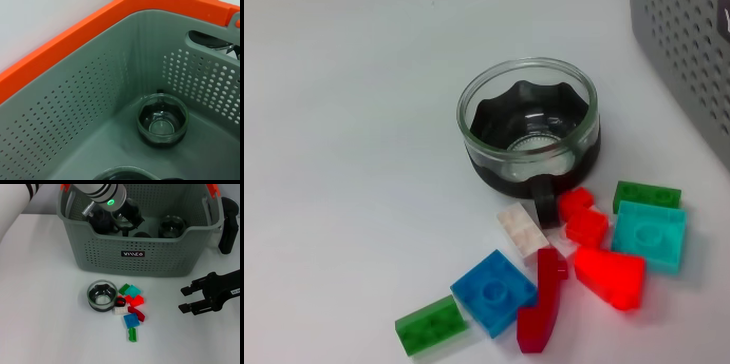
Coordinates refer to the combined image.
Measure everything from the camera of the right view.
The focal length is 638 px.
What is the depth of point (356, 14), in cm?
54.3
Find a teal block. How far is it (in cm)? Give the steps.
Location: (649, 234)
Endpoints: (645, 259), (654, 204)
Apparent size = sqrt((654 - 645)^2 + (259 - 204)^2) = 56 px
Actual size: about 2.9 cm
Distance = focal length * actual size / apparent size = 638 * 2.9 / 56 = 33.0 cm
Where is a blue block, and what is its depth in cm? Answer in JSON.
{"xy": [494, 291], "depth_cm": 31.9}
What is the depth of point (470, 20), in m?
0.495
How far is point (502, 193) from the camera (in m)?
0.372
